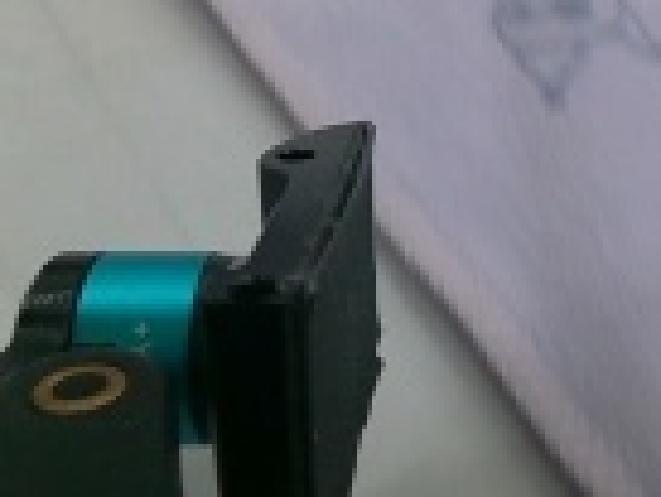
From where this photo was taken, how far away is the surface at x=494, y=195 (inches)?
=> 5.6
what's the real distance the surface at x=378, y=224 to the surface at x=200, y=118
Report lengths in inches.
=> 1.1
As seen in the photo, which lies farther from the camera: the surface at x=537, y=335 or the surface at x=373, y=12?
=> surface at x=373, y=12
